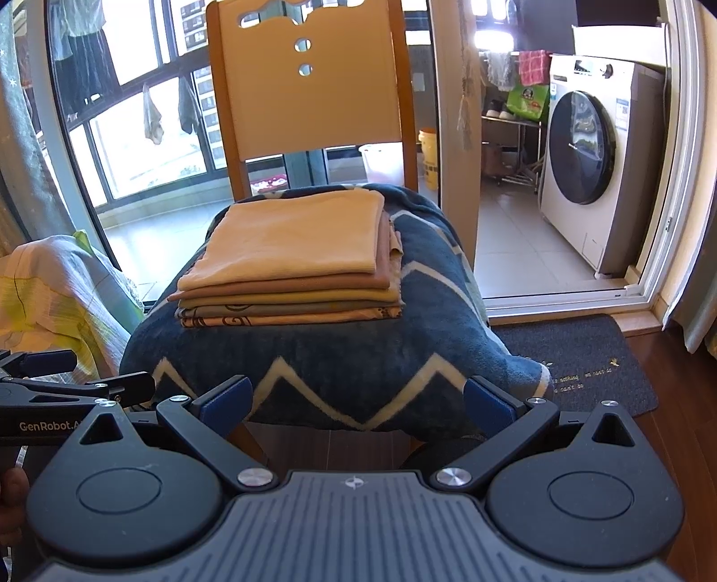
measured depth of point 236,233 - 41.1cm
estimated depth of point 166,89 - 168.2cm
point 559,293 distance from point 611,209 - 39.2cm
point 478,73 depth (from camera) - 50.1cm
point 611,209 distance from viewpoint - 91.8cm
